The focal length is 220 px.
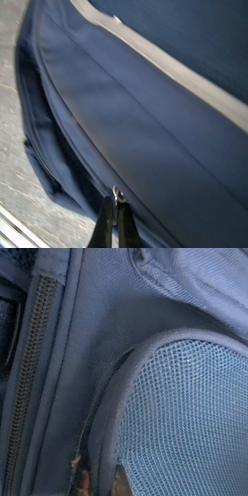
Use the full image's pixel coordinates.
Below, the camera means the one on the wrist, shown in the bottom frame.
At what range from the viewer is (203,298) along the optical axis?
11.1 centimetres

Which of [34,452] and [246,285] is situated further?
[246,285]

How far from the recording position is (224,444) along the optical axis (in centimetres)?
13.2

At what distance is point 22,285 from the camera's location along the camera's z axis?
8.3cm

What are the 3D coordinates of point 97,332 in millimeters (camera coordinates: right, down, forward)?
(-11, -15, 90)

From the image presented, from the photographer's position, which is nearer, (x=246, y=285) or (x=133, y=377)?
(x=133, y=377)

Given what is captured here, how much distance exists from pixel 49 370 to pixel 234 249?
0.113 meters

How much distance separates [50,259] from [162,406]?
0.239ft

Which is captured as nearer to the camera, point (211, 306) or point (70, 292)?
point (70, 292)

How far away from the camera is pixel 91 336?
89 mm

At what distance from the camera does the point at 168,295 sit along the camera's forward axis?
103 mm

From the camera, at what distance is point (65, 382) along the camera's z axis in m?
0.087

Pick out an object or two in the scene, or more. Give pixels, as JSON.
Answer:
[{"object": "mesh pocket", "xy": [217, 436]}]

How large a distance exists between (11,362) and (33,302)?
0.098 feet

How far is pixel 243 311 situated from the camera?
0.132 metres

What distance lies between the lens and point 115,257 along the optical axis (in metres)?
0.087

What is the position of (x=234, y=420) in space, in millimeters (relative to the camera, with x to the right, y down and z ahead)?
(62, 26, 134)
